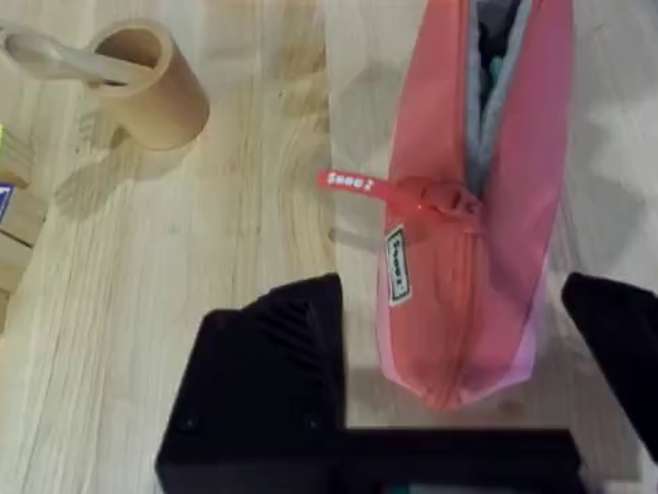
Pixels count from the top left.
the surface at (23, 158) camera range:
34.4 cm
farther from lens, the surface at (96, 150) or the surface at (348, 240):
the surface at (96, 150)
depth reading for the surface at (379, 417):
25.8 cm
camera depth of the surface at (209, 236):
31.1 cm
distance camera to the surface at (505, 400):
25.2 cm
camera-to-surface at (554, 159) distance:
23.2 cm
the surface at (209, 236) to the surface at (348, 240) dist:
8.7 cm
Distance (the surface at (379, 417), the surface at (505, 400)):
6.5 cm
